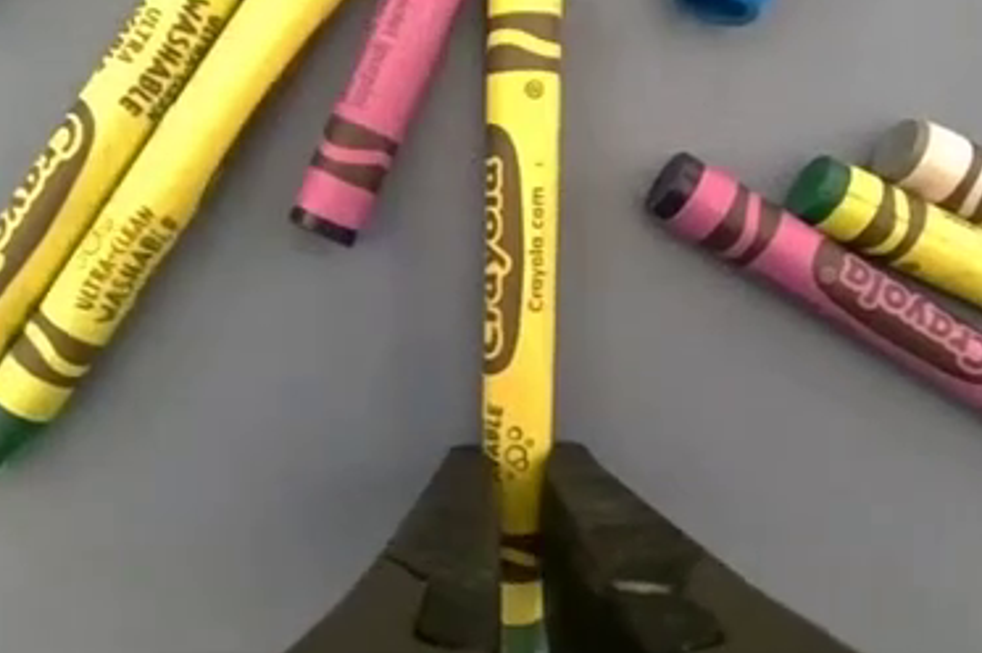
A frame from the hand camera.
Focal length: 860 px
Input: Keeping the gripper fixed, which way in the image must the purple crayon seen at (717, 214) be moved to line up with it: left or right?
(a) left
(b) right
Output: a
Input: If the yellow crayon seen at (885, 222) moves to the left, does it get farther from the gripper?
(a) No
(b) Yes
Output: a
